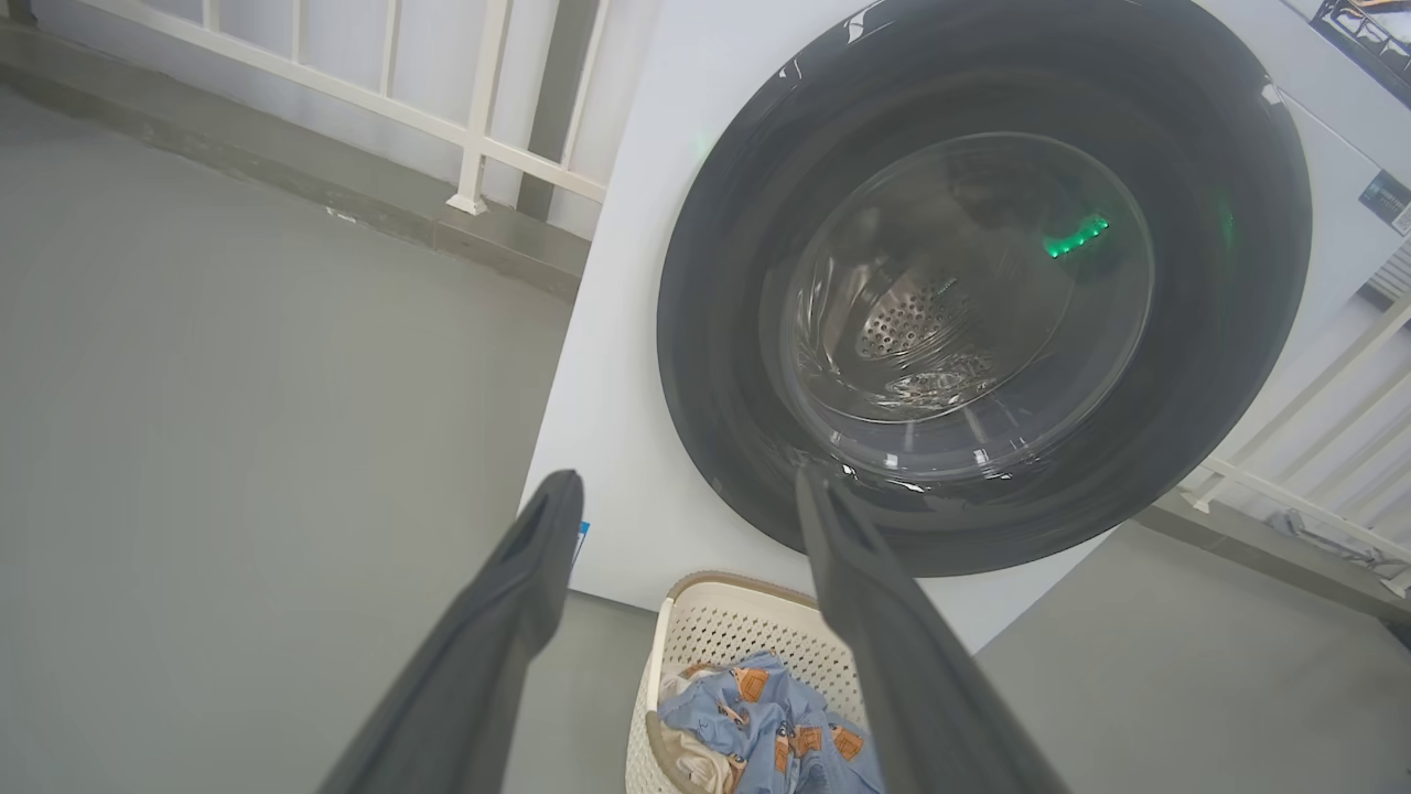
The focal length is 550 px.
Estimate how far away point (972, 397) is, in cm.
51.6
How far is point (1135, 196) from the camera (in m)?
0.375
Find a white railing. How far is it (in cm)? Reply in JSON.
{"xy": [474, 131], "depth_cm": 105.8}
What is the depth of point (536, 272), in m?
1.091
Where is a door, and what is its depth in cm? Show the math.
Location: (728, 330)
Edge pixels: (660, 288), (1301, 288)
Size in the image = 1301 - 660 = 641 px
Actual size ≈ 45.3 cm
Depth = focal length · actual size / size in the image = 550 · 45.3 / 641 = 38.9 cm
